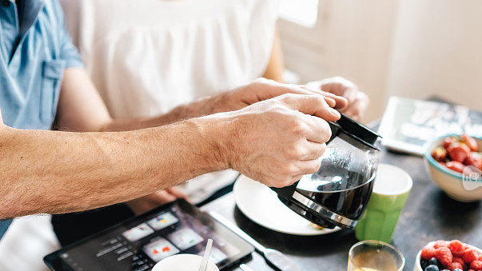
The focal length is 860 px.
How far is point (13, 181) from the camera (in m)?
0.897
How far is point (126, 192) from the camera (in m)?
0.950
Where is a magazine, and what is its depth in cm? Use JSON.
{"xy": [460, 120], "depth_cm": 146.0}
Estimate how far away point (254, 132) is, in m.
0.954
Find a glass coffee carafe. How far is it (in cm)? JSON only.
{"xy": [337, 178], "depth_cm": 97.5}
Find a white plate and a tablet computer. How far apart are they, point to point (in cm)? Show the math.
White plate: pixel (271, 209), depth: about 115.3 cm
Tablet computer: pixel (138, 252), depth: about 103.8 cm
Difference across the image: about 16.1 cm
Depth difference = 115.3 - 103.8 = 11.5 cm
Straight-line distance = sqrt(difference across the image^2 + depth difference^2) = sqrt(16.1^2 + 11.5^2) = 19.8 cm
